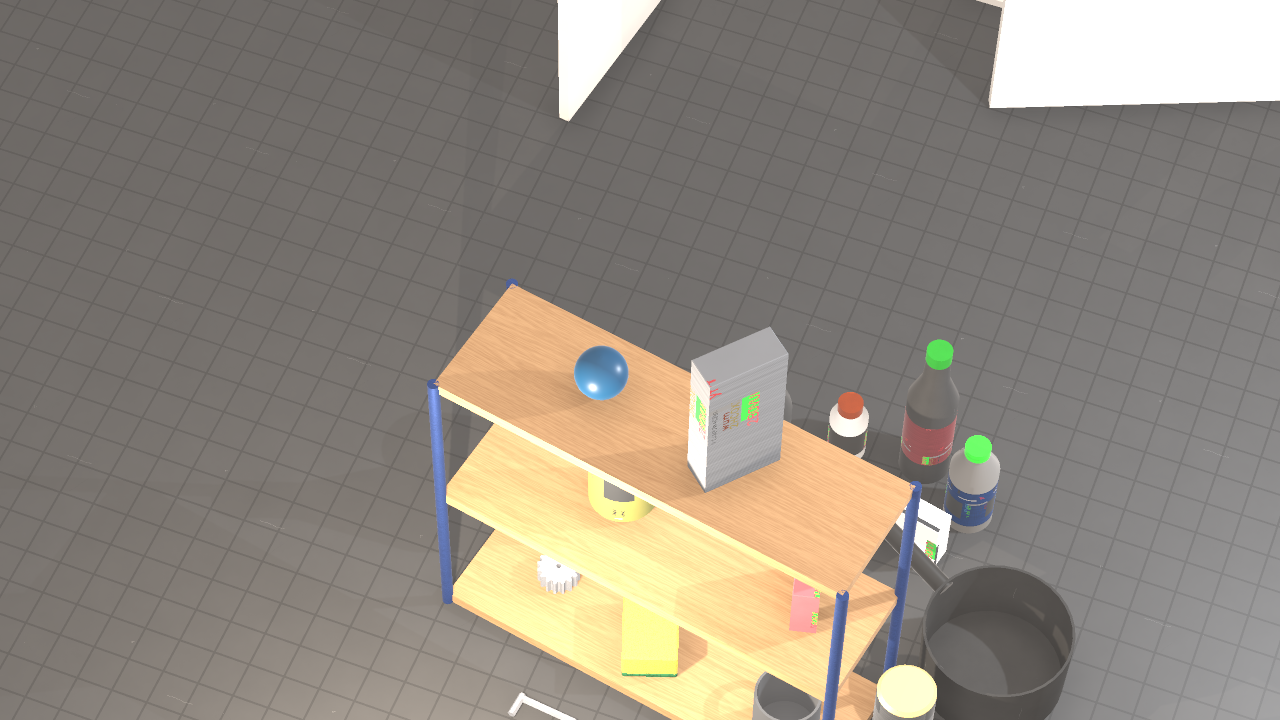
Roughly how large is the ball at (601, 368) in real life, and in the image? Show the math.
Real size: about 5.5 cm
Edges: (601, 346), (601, 399)
Apparent size = 399 - 346 = 53 px
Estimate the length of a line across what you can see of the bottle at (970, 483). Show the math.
Real size: about 5.7 cm
Edges: (947, 480), (996, 488)
Apparent size = sqrt((996 - 947)^2 + (488 - 480)^2) = 50 px
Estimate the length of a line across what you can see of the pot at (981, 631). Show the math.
Real size: about 17.4 cm
Edges: (922, 631), (1074, 631)
Apparent size = 1074 - 922 = 152 px
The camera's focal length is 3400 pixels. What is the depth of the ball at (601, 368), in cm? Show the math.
Distance from the camera = focal length * real size / apparent size = 3400 * 5.5 / 53 = 352.8 cm
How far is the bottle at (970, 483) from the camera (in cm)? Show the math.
Distance from the camera = focal length * real size / apparent size = 3400 * 5.7 / 50 = 387.6 cm
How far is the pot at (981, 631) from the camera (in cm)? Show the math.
Distance from the camera = focal length * real size / apparent size = 3400 * 17.4 / 152 = 389.2 cm
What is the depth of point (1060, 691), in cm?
381.5
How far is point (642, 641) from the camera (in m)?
3.814
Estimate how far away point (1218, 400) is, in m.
4.078
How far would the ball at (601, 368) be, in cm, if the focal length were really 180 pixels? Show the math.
Distance from the camera = focal length * real size / apparent size = 180 * 5.5 / 53 = 18.7 cm
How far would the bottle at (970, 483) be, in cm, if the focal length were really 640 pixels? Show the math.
Distance from the camera = focal length * real size / apparent size = 640 * 5.7 / 50 = 73.0 cm
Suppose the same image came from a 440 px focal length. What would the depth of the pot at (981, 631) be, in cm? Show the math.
Distance from the camera = focal length * real size / apparent size = 440 * 17.4 / 152 = 50.4 cm
